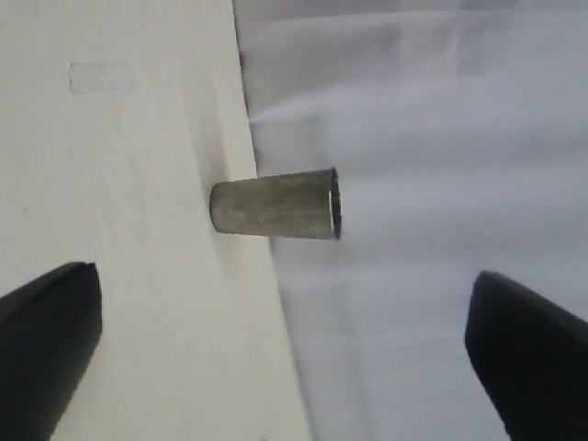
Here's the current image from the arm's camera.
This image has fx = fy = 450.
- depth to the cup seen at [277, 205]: 0.506 m
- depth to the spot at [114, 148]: 0.358 m
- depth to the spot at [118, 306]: 0.347 m
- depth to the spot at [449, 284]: 0.724 m
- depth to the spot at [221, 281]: 0.540 m
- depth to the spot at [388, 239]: 0.717 m
